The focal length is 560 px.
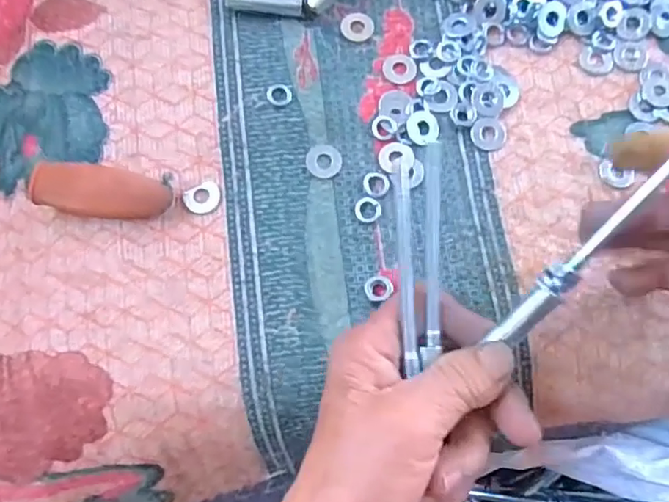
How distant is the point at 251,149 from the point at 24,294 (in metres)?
0.137

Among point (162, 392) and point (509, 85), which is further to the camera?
point (509, 85)

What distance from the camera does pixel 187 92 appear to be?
1.002 feet

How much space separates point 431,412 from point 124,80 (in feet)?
0.767

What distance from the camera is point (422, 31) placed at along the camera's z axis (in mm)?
316

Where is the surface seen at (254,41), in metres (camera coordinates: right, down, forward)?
(-0.044, -0.116, 0.314)

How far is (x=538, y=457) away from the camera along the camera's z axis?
1.106 ft

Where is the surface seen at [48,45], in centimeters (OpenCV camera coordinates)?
(-16.0, -11.5, 32.1)

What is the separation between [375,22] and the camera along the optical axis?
0.318 m

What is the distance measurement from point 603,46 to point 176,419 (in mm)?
304

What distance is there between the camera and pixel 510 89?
0.305m

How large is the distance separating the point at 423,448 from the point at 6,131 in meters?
0.287

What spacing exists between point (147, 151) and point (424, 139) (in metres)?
0.147

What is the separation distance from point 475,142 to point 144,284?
18.8 centimetres

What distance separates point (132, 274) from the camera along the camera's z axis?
11.28 inches

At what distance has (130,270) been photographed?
11.29 inches

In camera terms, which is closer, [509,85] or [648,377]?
[648,377]

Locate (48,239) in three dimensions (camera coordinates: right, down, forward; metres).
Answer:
(-0.147, -0.006, 0.296)

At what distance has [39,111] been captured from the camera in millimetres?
315

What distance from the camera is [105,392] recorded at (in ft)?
0.907
